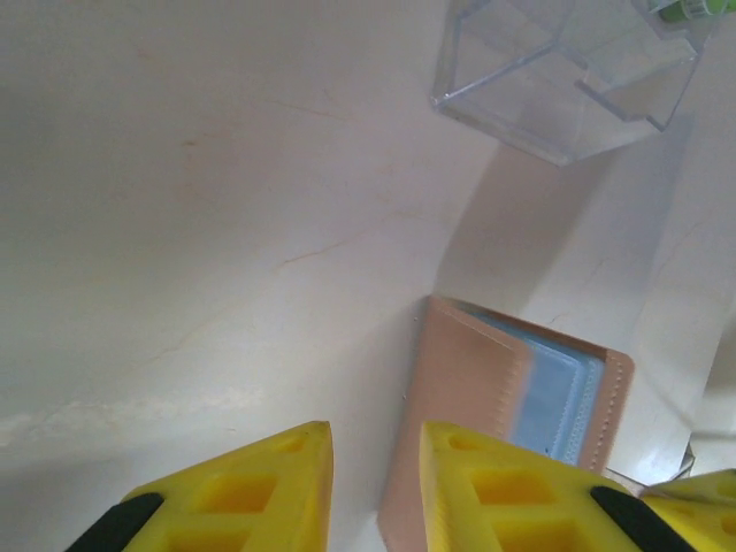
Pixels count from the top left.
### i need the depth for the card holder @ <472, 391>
About 16.5 centimeters from the camera.

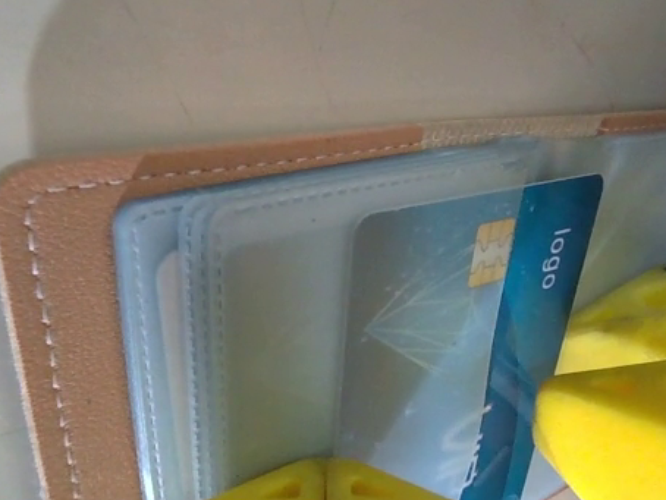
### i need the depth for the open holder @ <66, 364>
About 7.0 centimeters from the camera.

